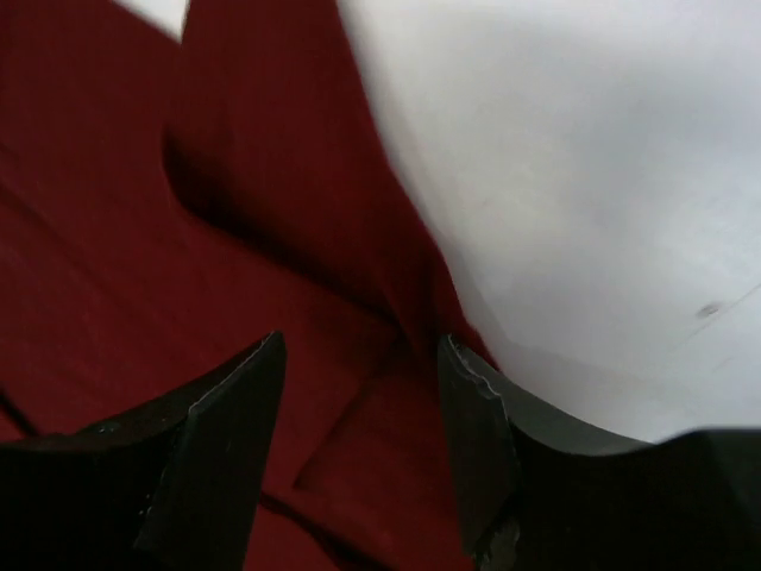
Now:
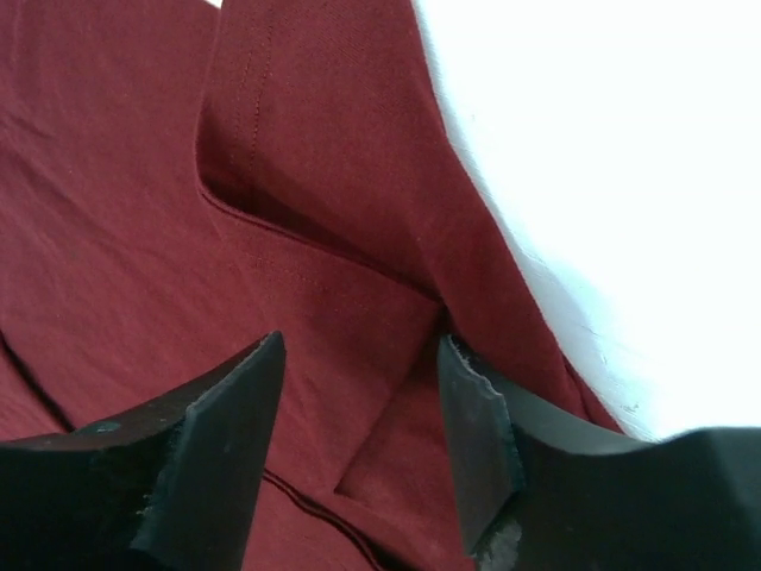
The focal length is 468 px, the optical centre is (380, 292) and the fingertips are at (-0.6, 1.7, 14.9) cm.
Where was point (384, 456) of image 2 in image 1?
[342, 454]
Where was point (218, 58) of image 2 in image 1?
[178, 89]
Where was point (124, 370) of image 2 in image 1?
[92, 380]
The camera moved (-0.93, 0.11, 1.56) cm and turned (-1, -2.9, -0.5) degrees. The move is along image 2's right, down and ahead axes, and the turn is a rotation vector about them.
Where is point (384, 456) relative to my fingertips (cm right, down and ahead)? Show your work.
In image 1: (342, 454)
Lens distortion: small, but there's too little parallax to triangulate reliably
Estimated depth: about 17.0 cm
Right of the camera = (x - centre x) * depth / focal length = (384 - 380) * 17.0 / 468 = 0.1 cm
Down from the camera = (y - centre y) * depth / focal length = (456 - 292) * 17.0 / 468 = 6.0 cm
Offset = (right, down, depth) - fingertips = (0.1, 6.0, 17.0) - (-0.6, 1.7, 14.9) = (0.7, 4.3, 2.1) cm
Would the fingertips close on that exact spot? no
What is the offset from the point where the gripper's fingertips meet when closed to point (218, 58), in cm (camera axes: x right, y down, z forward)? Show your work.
In image 1: (178, 89)
Lens distortion: small
Without the rotation = (178, 89) rotated by (1, 2.9, 0.5) degrees = (206, 82)
Disparity in y = 82 - 58 = 24 px
Pixels from centre = 82 - 292 = -210 px
Depth = (focal length * move down - pixels from centre * move ahead) / disparity = (468 * 0.11 - (-210) * 1.56) / 24 = (51.48 - (-327.6)) / 24 = 379.08 / 24 = 15.8 cm
Right of the camera: about -5.6 cm
Down from the camera: about -8.0 cm
Offset = (right, down, depth) - fingertips = (-5.6, -8.0, 15.8) - (-0.6, 1.7, 14.9) = (-5.0, -9.7, 0.9) cm
Would the fingertips close on that exact spot? no
